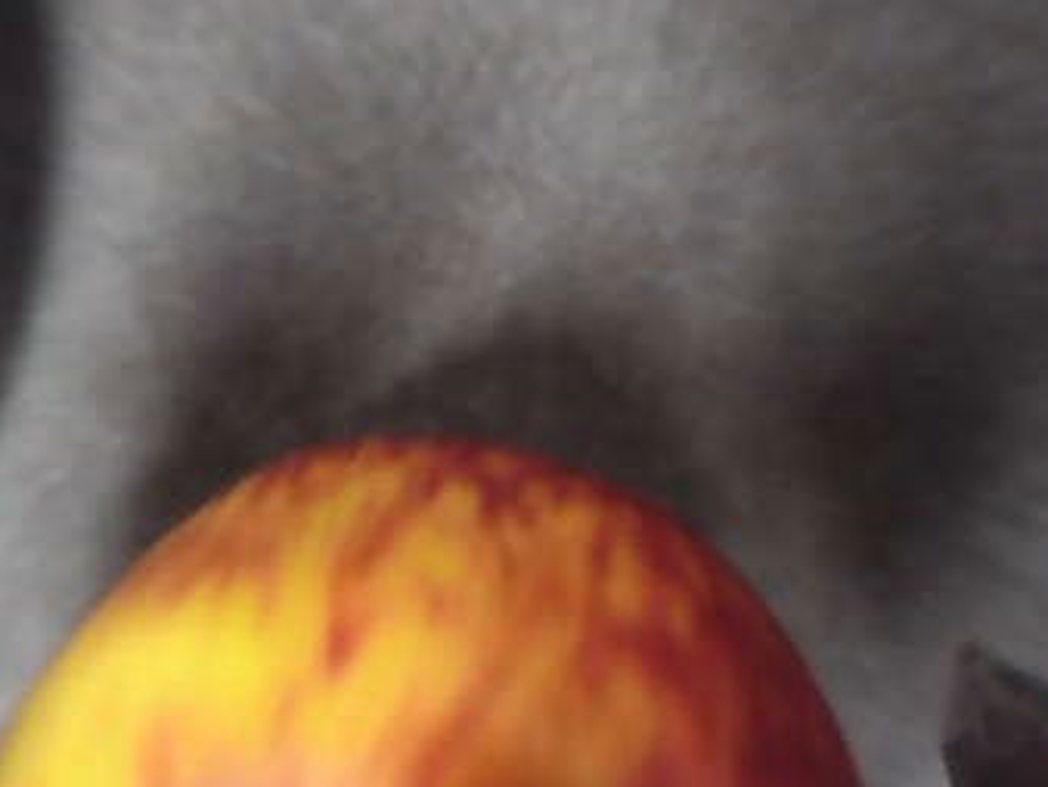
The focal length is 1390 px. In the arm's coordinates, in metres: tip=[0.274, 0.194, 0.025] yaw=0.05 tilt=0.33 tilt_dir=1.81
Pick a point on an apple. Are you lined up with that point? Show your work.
Apple: pixel (432, 757)
Spot straight below the gripper: (466, 684)
Offset right in the picture ≈ 0.000 m
Offset up in the picture ≈ 0.007 m (measured in the arm's xy plane; from this camera angle, the point appears below the landing spot)
Picture right, in the arm's axes = (cos(yaw), sin(yaw)) = (cos(0.05), sin(0.05)) = (0.999, 0.050)
Picture up, in the arm's axes = (-sin(yaw), cos(yaw)) = (-0.050, 0.999)
Move = offset right × picture right + offset up × picture up = 0.000 × (0.999, 0.050) + 0.007 × (-0.050, 0.999) = (0.000, 0.007) m
Target = tip + move = (0.274, 0.194) + (0.000, 0.007) = (0.274, 0.201) m
Distance to move = √(0.000² + 0.007²) = 0.007 m
Lined up (within 0.02 m)? 0.007 < 0.02, so yes
